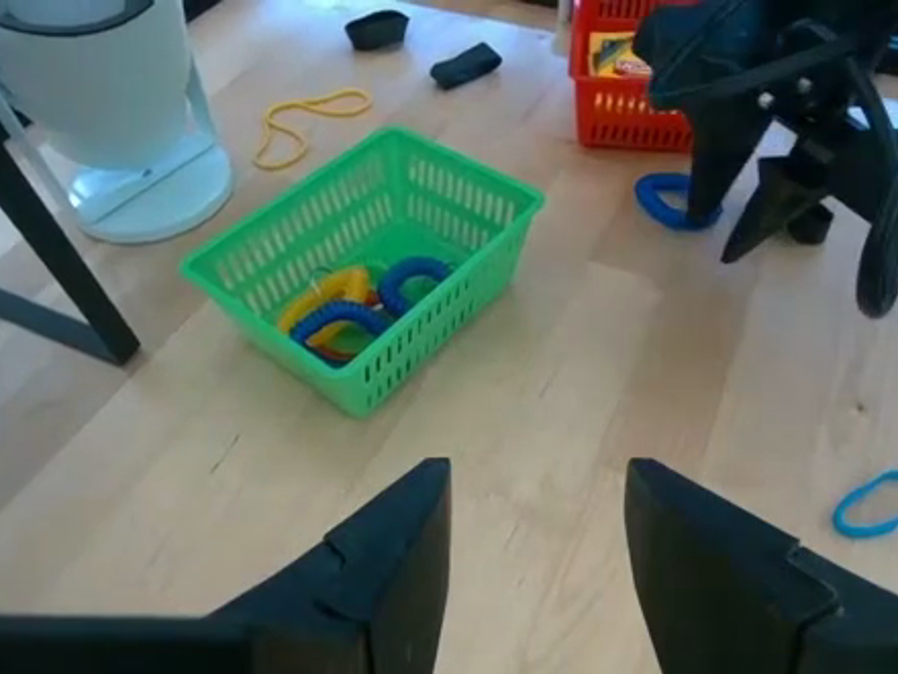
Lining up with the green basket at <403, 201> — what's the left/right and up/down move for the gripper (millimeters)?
Left by 55 mm, up by 17 mm.
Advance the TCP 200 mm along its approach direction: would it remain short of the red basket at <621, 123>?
Yes.
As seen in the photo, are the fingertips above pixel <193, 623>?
Yes.
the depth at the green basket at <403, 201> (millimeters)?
403 mm.
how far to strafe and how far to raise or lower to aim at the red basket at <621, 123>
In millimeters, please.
Right by 87 mm, up by 63 mm.
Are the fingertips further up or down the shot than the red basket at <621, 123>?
Down.
